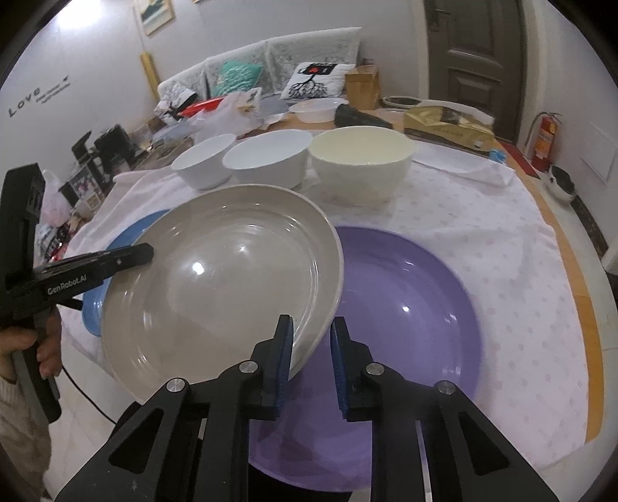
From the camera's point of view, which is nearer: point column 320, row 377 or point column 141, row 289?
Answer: point column 320, row 377
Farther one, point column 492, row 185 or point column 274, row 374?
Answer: point column 492, row 185
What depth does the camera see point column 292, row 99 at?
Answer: 46.7 inches
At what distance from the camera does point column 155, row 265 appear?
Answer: 7.4 inches
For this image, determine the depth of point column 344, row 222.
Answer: 9.8 inches
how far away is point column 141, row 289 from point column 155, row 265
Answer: 1.0 inches
